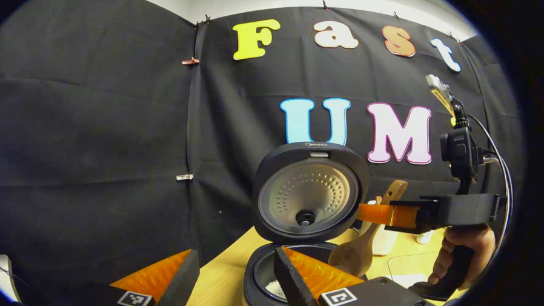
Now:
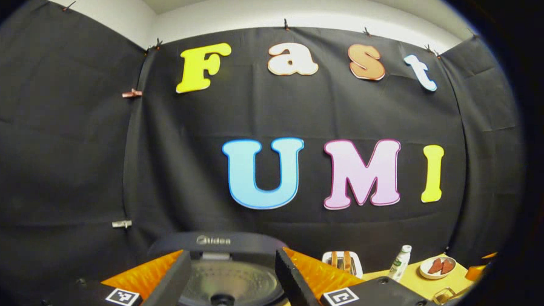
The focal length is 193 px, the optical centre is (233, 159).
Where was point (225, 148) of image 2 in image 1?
[283, 105]
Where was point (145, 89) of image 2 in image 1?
[201, 58]
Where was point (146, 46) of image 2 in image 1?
[195, 21]
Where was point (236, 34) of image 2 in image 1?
[281, 12]
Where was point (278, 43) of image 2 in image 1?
[321, 21]
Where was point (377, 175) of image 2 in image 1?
[412, 136]
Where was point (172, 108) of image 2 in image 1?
[231, 73]
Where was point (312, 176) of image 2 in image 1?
[357, 131]
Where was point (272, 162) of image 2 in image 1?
[324, 118]
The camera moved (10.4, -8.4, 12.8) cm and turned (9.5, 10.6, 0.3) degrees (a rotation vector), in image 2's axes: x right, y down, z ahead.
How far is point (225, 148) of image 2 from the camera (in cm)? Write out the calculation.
Match in image 1: (283, 105)
Lens distortion: too large to triangulate
Depth ≈ 80.9 cm
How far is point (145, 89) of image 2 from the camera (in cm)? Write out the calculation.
Match in image 1: (201, 58)
Lens distortion: too large to triangulate
Depth ≈ 93.5 cm
